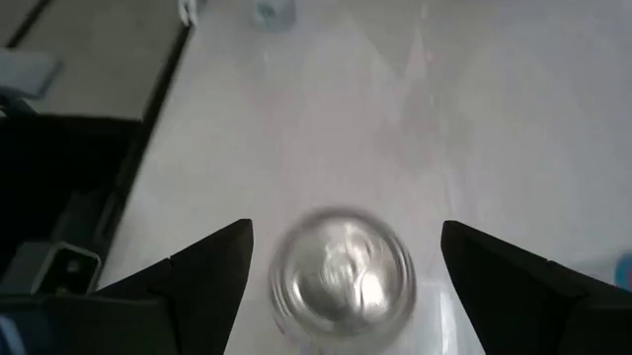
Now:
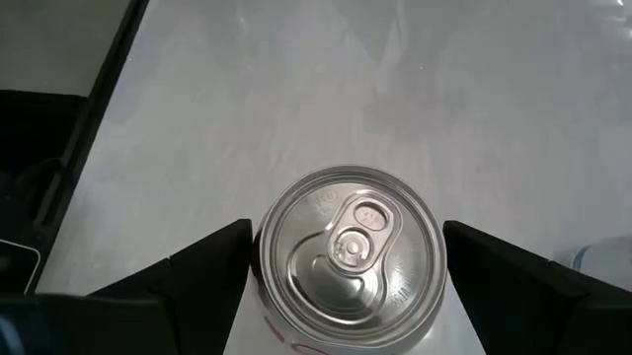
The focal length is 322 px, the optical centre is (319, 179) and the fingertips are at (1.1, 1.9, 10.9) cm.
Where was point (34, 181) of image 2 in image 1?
[96, 199]
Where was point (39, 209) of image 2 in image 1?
[99, 223]
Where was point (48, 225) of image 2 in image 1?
[105, 236]
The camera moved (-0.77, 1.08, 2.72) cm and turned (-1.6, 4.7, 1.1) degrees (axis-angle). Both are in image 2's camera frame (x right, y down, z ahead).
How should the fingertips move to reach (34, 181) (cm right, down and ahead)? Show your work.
Same point in image 1: (96, 199)
Lens distortion: small, but the parallax is too slight for a reliable depth
Depth ≈ 21.5 cm
Right of the camera ≈ -19.3 cm
Down from the camera ≈ 0.2 cm
From the fingertips = (right, down, depth) − fingertips = (-19.3, 0.2, 21.5) − (1.1, 1.9, 10.9) = (-20.4, -1.7, 10.6) cm
Between the fingers? no
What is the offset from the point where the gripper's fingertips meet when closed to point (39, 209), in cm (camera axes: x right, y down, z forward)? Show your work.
Same point in image 1: (99, 223)
Lens distortion: small
Without the rotation = (99, 223) rotated by (1.6, -4.7, -1.1) degrees = (60, 221)
Parallax in x = 60 − 39 = 21 px
Pixels from centre = 60 − 319 = -259 px
Depth = (focal length × move right − pixels from centre × move ahead) ÷ parallax = (322 × (-0.77) − (-259) × 2.72) ÷ 21 = (-247.94 − (-704.48)) ÷ 21 = 456.54 ÷ 21 = 21.7 cm
Right of the camera ≈ -19.2 cm
Down from the camera ≈ 2.1 cm
From the fingertips = (right, down, depth) − fingertips = (-19.2, 2.1, 21.7) − (1.1, 1.9, 10.9) = (-20.3, 0.2, 10.8) cm
Between the fingers? no
